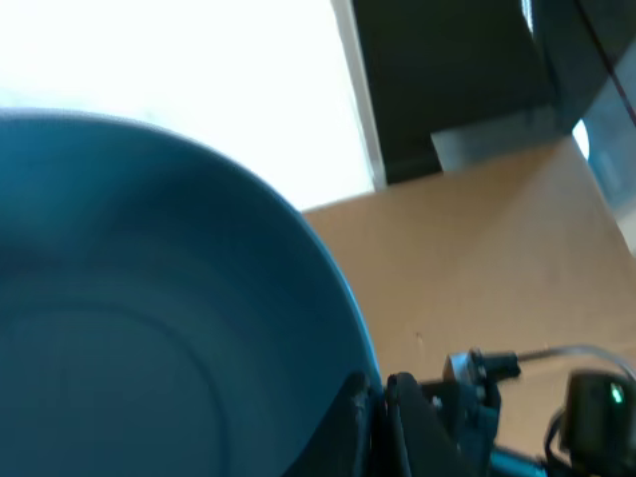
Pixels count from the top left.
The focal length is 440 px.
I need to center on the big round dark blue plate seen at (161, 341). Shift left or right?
left
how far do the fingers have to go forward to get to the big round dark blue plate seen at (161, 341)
4.1 cm
